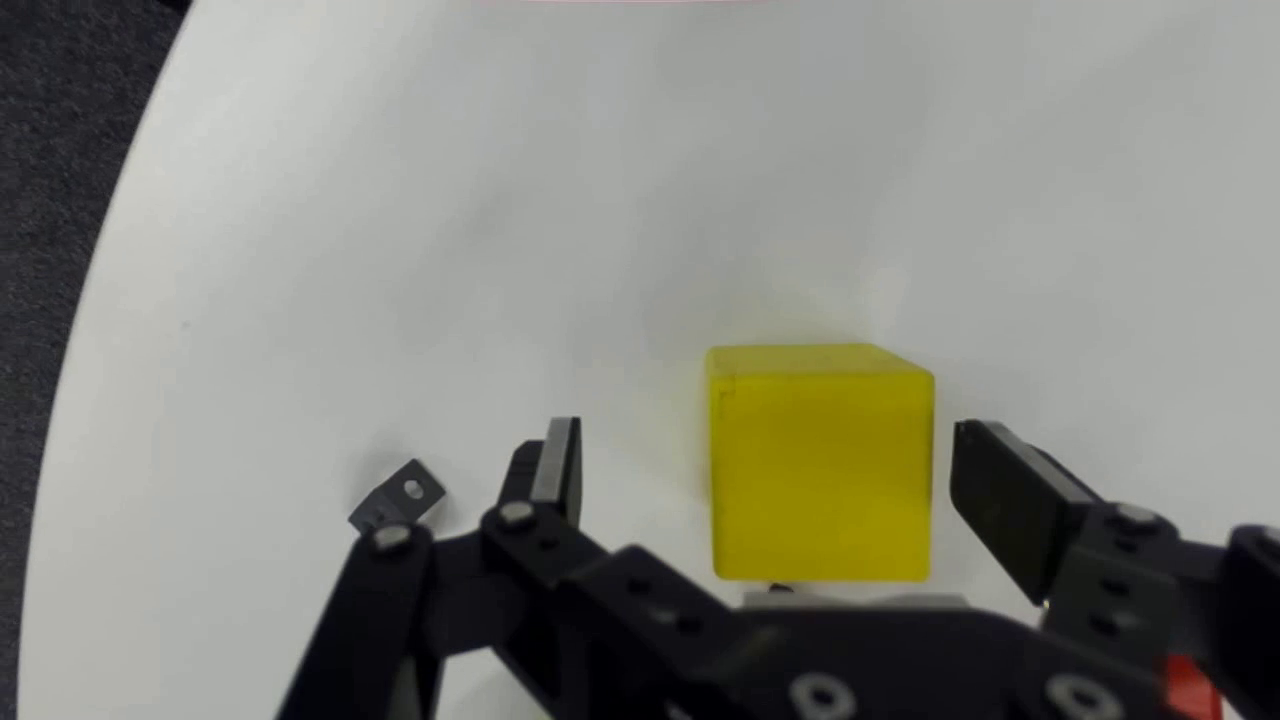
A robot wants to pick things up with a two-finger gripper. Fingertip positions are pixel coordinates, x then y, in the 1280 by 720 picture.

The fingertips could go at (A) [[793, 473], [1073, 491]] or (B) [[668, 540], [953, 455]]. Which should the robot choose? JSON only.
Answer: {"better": "B", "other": "finger_hits_object"}

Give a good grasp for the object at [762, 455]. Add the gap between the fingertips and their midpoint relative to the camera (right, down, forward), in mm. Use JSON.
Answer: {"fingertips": [[665, 445], [939, 443]], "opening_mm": 73, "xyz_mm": [46, 23, 185]}

